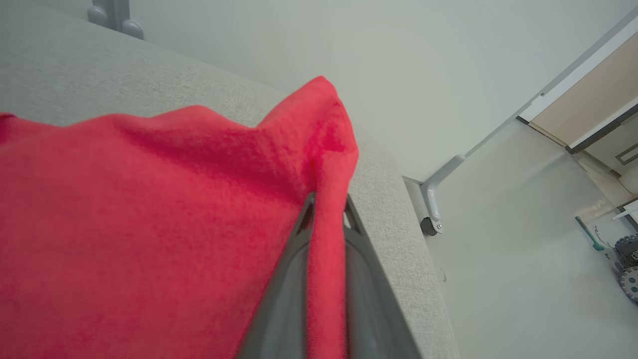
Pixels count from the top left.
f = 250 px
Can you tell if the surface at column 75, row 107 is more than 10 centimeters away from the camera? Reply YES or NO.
YES

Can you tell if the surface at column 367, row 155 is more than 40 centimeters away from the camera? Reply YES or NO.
NO

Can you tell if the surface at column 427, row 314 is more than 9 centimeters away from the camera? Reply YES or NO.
YES

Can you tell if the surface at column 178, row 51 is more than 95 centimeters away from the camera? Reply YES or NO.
NO

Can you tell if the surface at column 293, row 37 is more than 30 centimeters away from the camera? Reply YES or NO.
YES

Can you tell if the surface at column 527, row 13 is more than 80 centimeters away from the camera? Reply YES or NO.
NO

